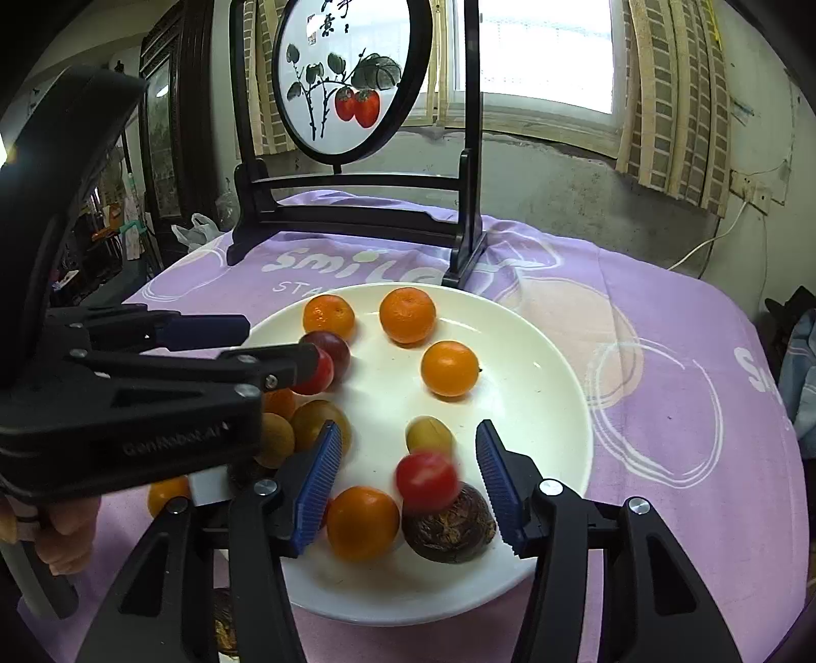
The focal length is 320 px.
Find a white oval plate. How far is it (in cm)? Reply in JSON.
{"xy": [531, 394], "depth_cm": 20.9}
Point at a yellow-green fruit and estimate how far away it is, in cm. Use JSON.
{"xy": [426, 433], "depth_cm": 17.3}
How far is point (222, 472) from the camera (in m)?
0.159
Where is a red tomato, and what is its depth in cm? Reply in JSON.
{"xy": [429, 486], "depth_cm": 11.8}
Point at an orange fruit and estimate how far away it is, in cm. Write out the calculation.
Pixel: (406, 309)
Edge pixels: (379, 320), (435, 310)
Size in the image = sqrt((435 - 379)**2 + (320 - 310)**2) = 57 px
True size ~ 4.5 cm
Distance from the camera = focal length * true size / size in the image = 320 * 4.5 / 57 = 25.3 cm
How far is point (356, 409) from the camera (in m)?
0.215
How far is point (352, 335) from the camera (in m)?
0.258
